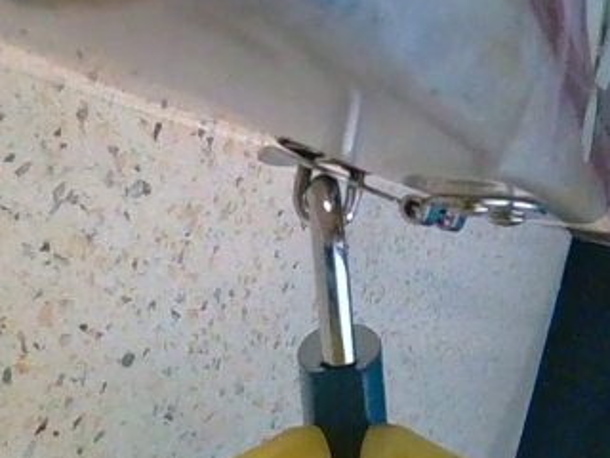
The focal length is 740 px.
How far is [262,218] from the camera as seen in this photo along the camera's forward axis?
0.190 m

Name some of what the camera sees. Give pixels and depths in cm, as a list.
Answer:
- padlock (345, 388): 8.9 cm

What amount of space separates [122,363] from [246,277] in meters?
0.044

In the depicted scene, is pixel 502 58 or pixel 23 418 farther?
pixel 23 418

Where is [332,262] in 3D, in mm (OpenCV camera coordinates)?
(3, 4, 89)

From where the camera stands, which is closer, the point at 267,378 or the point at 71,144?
the point at 71,144

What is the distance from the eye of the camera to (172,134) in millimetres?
153

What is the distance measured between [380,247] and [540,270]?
31.9cm

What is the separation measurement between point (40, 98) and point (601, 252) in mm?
654

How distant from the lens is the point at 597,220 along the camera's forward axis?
0.106 m

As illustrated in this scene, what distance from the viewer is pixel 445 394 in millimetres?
385

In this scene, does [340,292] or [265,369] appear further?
[265,369]

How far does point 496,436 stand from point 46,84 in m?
0.486

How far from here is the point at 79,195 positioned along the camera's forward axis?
5.31 inches

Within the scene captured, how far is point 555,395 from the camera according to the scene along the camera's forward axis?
68.6 centimetres

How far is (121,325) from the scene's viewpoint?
153 millimetres

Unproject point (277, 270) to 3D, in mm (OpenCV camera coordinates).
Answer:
(-7, 11, 203)

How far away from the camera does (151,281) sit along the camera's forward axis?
15.8 centimetres
